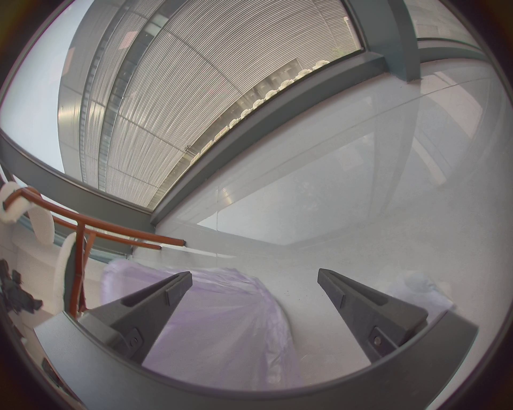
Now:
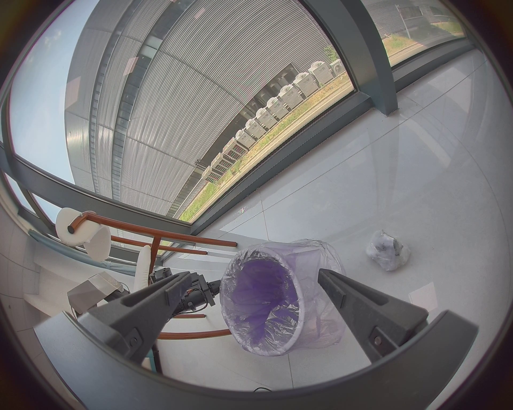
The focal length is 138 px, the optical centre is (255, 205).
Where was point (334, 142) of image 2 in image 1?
[330, 108]
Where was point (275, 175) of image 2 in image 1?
[241, 154]
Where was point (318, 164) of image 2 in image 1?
[302, 137]
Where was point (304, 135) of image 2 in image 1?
[286, 97]
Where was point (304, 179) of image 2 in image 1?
[278, 160]
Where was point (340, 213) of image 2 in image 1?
[331, 222]
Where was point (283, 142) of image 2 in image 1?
[256, 109]
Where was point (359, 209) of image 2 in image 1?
[369, 220]
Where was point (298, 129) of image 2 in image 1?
[278, 91]
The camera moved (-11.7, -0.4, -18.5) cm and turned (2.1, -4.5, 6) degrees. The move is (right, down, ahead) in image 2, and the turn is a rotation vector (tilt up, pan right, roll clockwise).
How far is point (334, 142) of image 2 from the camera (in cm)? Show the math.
Same point in image 1: (330, 108)
Lens distortion: too large to triangulate
Estimated depth ≈ 43.7 cm
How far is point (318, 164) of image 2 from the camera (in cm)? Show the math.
Same point in image 1: (302, 137)
Lens distortion: too large to triangulate
Estimated depth ≈ 46.7 cm
